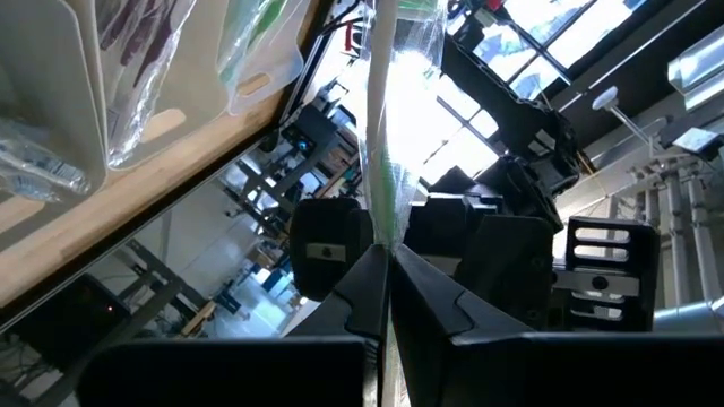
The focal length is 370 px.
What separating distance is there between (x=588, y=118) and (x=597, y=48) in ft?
2.556

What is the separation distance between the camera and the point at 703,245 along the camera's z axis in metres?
2.674

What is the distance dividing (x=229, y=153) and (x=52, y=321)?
7.907 feet

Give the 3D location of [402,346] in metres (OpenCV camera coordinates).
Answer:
(0.011, 0.037, 0.093)

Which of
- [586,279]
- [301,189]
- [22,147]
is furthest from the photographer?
[301,189]

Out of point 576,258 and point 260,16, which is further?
point 260,16

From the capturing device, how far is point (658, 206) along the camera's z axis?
11.101 feet

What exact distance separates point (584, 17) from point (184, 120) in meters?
4.811

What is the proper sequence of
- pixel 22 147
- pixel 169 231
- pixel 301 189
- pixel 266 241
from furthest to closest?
pixel 266 241
pixel 301 189
pixel 169 231
pixel 22 147

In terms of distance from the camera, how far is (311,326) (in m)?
0.062

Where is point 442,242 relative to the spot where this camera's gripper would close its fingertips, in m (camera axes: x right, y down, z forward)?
(0.034, 0.004, 0.092)

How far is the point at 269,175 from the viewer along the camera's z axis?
3.678 meters

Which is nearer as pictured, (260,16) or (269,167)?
(260,16)

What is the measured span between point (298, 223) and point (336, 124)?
4001 mm

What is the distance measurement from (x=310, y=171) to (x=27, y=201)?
3.592 m

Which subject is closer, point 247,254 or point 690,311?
point 690,311

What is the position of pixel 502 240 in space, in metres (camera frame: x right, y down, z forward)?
(0.063, 0.017, 0.162)

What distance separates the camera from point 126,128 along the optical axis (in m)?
0.272

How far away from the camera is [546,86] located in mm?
4371

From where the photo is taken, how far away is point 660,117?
13.074 feet

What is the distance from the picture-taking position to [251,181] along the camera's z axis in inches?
144.22

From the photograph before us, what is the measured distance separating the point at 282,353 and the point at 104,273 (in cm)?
339.1

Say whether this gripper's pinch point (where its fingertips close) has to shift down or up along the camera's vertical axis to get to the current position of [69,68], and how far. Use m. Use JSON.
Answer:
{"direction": "up", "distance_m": 0.095}

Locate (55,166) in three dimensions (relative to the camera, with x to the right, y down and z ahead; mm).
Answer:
(-217, -24, 261)

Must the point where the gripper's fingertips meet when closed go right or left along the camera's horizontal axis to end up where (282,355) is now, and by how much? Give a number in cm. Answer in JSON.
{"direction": "left", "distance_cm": 1.8}

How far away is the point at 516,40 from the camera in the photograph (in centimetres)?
423.4

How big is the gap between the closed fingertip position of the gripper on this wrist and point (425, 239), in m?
0.098
